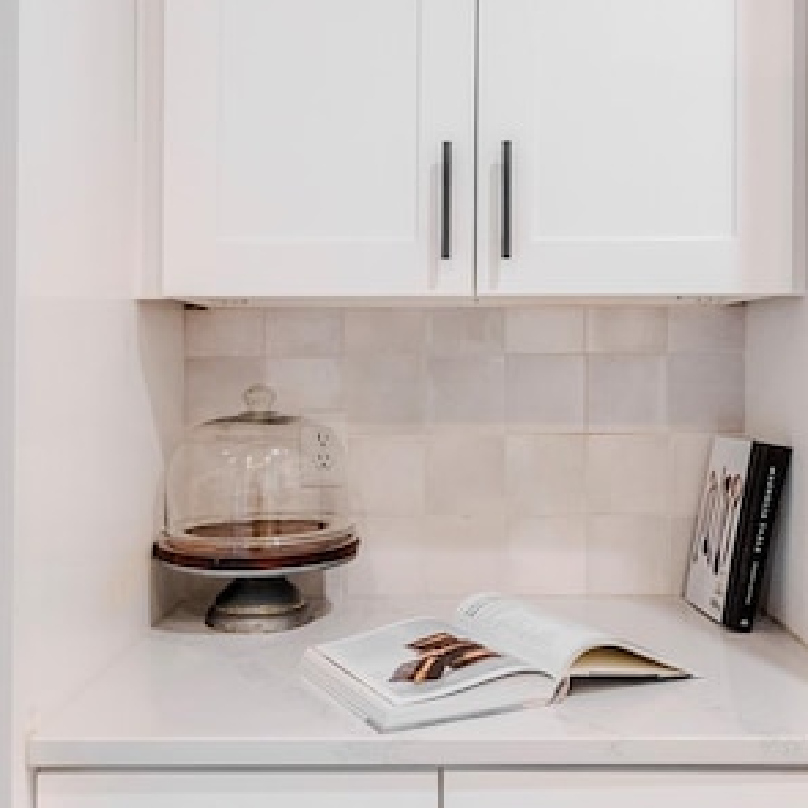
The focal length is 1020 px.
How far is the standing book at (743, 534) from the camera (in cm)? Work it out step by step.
Edge pixels: (754, 438), (715, 623)
Physical size ~ 27.4 cm
Size in the image = sqrt((754 - 715)**2 + (623 - 438)**2) = 189 px
Depth = focal length * physical size / size in the image = 1020 * 27.4 / 189 = 147.9 cm
